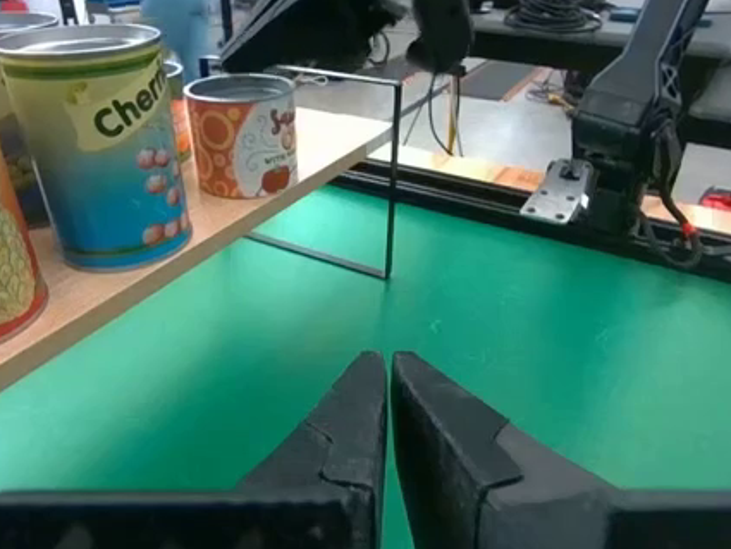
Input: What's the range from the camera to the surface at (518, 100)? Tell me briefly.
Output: Looks like 398.2 centimetres.
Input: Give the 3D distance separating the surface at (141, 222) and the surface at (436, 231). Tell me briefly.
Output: About 40.5 centimetres, straight-line.
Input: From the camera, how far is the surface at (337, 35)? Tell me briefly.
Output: Somewhere near 30.3 centimetres.
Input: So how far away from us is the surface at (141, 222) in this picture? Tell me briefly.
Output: Close to 25.0 centimetres.
